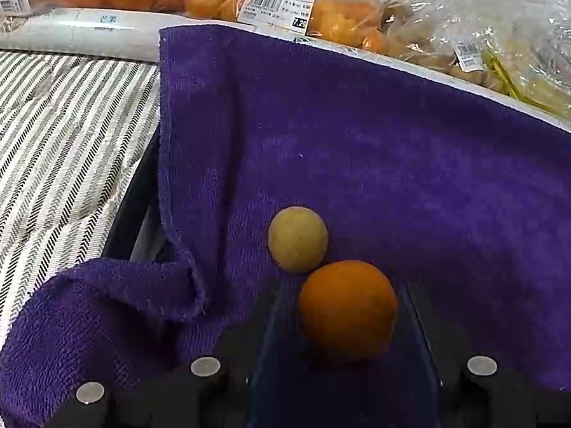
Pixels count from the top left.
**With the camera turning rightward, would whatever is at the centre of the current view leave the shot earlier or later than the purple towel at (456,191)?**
earlier

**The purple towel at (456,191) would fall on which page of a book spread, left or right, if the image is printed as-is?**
right

